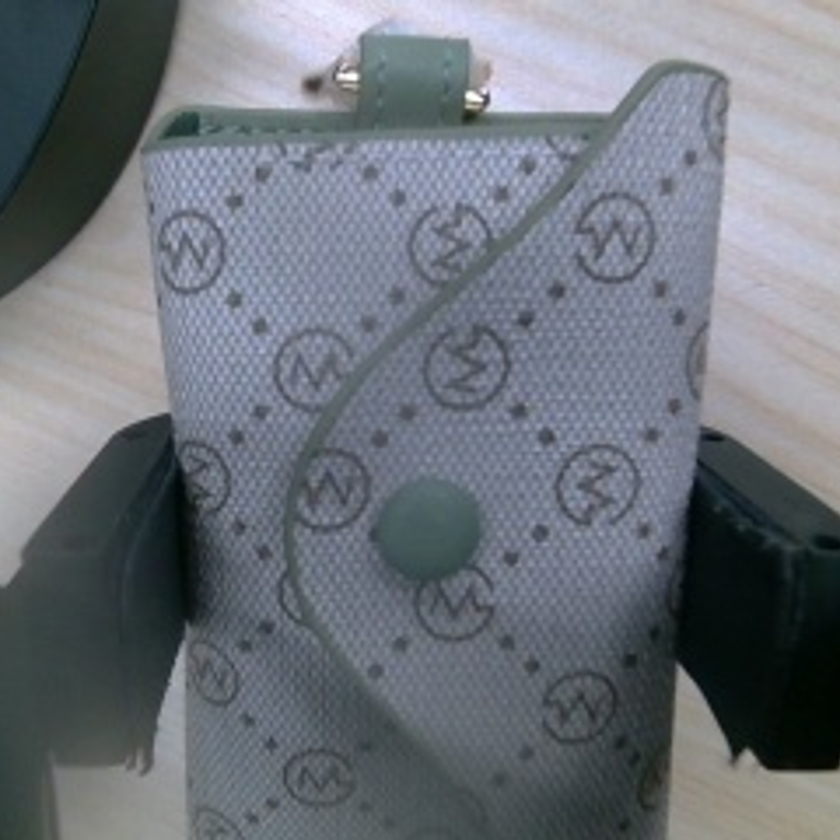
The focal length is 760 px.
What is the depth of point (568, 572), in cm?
7.8
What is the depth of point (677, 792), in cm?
15.4
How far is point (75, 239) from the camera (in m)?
0.145
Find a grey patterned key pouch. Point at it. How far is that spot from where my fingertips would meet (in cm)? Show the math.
Where the fingertips would meet: at (405, 463), depth ≈ 11.2 cm
Grey patterned key pouch: at (435, 271), depth ≈ 7.3 cm
Forward = object depth - fingertip depth = 7.3 - 11.2 = -3.9 cm
Right of the fingertips ≈ 0.0 cm
Down from the fingertips ≈ -2.1 cm
Straight-line distance = √(forward² + right² + down²) = √((-3.9)² + 0.0² + (-2.1)²) = 4.4 cm
